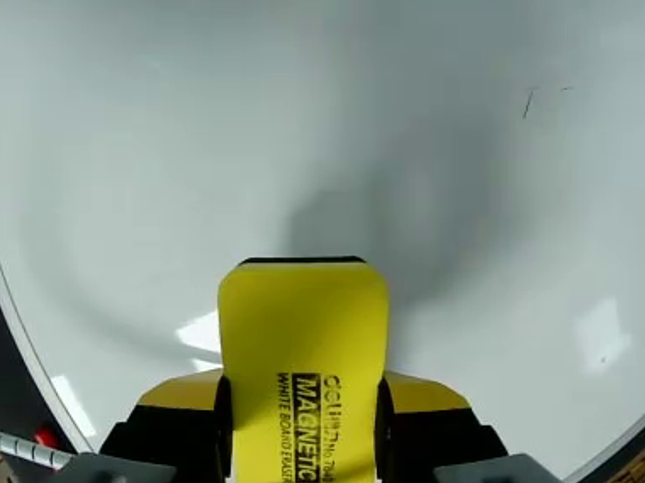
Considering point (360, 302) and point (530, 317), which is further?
point (530, 317)

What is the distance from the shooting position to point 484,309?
0.539ft

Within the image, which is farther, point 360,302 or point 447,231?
point 447,231

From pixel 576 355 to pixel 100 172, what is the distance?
0.949 ft

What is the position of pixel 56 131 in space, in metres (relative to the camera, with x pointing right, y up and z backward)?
(-0.156, 0.063, -0.160)

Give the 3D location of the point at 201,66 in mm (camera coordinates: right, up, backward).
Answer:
(-60, 87, -157)

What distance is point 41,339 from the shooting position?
0.562 feet

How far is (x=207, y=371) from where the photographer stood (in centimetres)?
9.6

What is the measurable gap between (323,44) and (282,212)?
0.09 meters

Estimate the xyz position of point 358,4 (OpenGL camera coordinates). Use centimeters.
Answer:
(2.0, 12.0, -15.3)

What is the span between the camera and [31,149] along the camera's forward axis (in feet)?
0.53

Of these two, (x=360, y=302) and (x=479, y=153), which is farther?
(x=479, y=153)

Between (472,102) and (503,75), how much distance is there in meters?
0.03

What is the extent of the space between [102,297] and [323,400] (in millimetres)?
141

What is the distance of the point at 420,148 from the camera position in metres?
0.16

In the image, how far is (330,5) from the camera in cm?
15.3

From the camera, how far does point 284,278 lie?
92 mm

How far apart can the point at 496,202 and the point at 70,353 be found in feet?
0.83

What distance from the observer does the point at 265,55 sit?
15.6 cm

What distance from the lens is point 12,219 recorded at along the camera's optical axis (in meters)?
0.17

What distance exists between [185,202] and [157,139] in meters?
0.04
